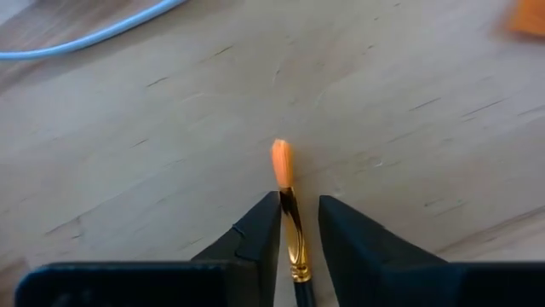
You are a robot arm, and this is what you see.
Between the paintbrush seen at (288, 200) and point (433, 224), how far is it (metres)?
0.043 metres
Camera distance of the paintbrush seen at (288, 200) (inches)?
3.4 inches
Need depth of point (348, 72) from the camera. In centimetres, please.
7.7 centimetres
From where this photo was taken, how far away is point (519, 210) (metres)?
0.073 metres
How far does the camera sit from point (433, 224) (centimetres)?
7.9 centimetres
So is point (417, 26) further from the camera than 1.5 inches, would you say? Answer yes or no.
yes
